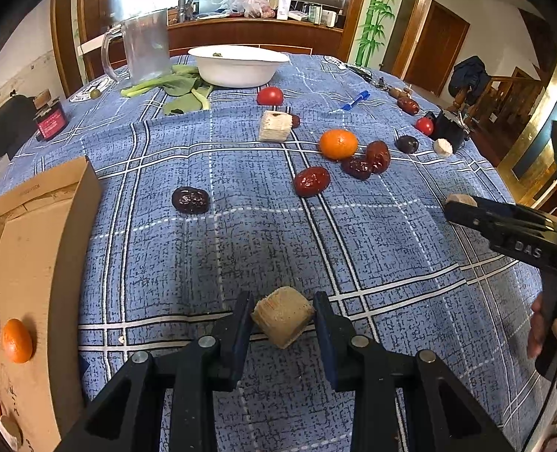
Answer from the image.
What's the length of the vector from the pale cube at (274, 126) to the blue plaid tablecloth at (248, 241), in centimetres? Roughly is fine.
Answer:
Roughly 11 cm.
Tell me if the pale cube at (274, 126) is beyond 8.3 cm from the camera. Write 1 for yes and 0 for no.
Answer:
1
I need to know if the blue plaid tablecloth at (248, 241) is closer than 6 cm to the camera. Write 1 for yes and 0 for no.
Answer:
0
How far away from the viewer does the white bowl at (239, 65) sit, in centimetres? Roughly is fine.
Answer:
Roughly 24 cm from the viewpoint.
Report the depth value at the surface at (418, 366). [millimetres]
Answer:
Maybe 54 mm.
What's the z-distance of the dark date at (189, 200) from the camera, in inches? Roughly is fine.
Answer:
About 6 in.
